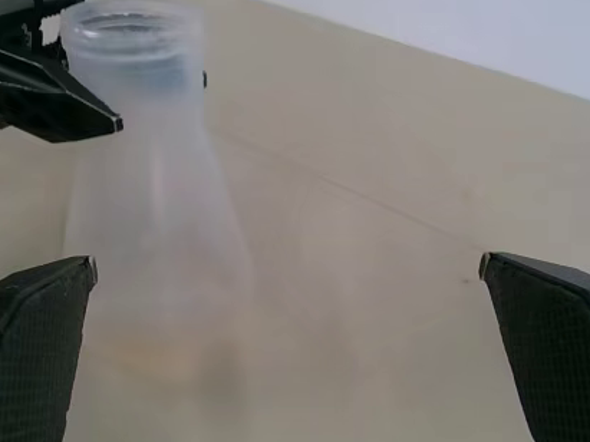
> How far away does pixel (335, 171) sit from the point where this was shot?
The camera is 400mm from pixel (335, 171).
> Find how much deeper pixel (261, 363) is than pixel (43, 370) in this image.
Roughly 175mm farther from the camera.
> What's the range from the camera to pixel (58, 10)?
It's about 229mm away.
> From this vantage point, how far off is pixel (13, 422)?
Roughly 66mm.
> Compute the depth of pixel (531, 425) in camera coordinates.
Close to 86mm.
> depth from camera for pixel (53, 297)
Somewhere near 81mm.
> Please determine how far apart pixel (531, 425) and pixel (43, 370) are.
Looks like 72mm.
